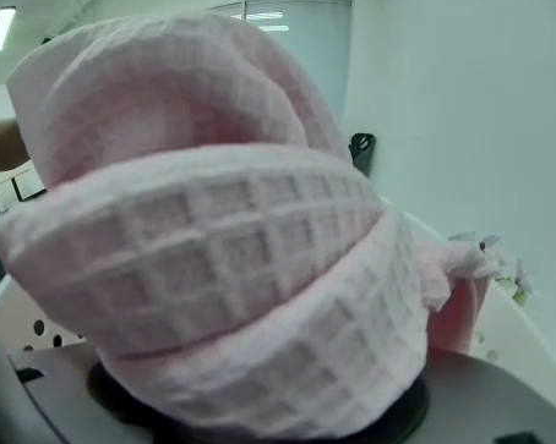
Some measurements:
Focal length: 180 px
* **camera depth of the spot at pixel x=315, y=74:** 1.56 meters
* **measured depth of the spot at pixel x=371, y=136:** 1.38 meters
* **the spot at pixel x=377, y=103 compared to the spot at pixel x=342, y=114, nearer:** The spot at pixel x=377, y=103
* **the spot at pixel x=365, y=133 depth (from camera):** 1.42 meters
* **depth at the spot at pixel x=350, y=87:** 1.52 meters
* **measured distance the spot at pixel x=348, y=102 to the spot at pixel x=342, y=114:** 0.14 meters
